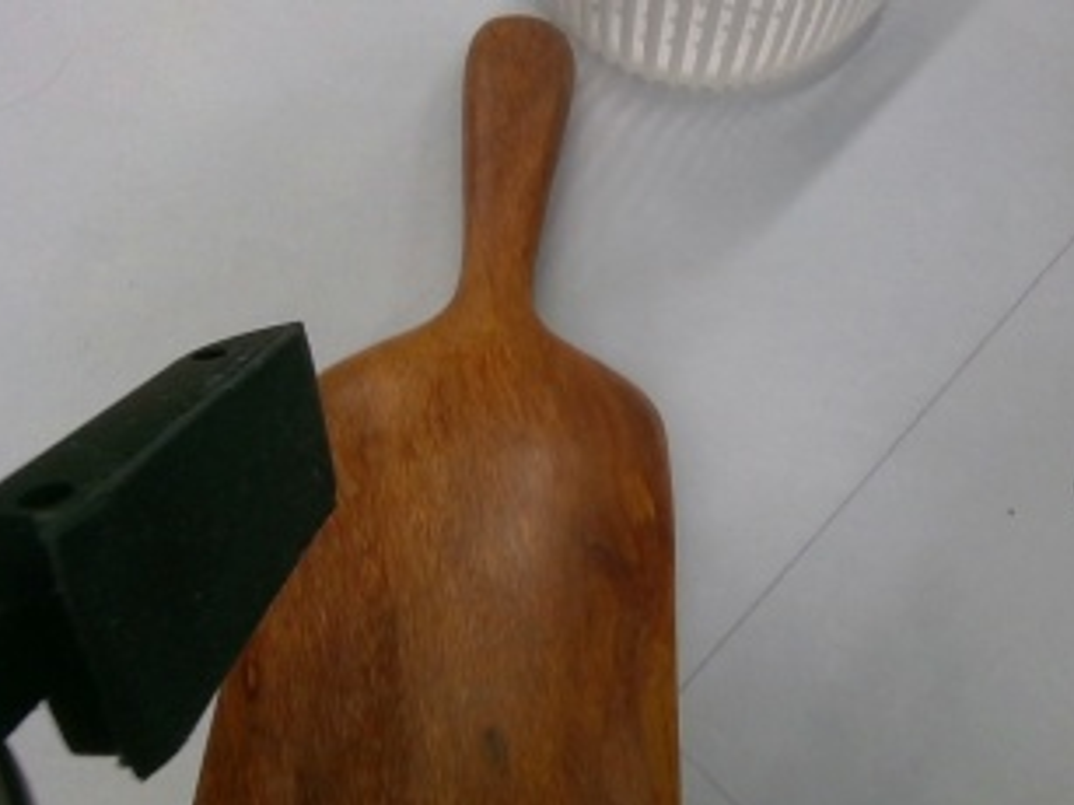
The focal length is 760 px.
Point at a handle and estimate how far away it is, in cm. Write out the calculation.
Position in the image: (519, 61)
Edges: (466, 163), (553, 167)
Apparent span = √((553 − 466)² + (167 − 163)²) = 87 px
Actual span ≈ 2.2 cm
Distance = focal length × actual span / apparent span = 760 × 2.2 / 87 = 19.2 cm
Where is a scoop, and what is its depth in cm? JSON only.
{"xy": [449, 708], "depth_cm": 12.9}
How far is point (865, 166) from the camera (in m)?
0.227
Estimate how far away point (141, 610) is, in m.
0.060
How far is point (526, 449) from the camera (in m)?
0.151
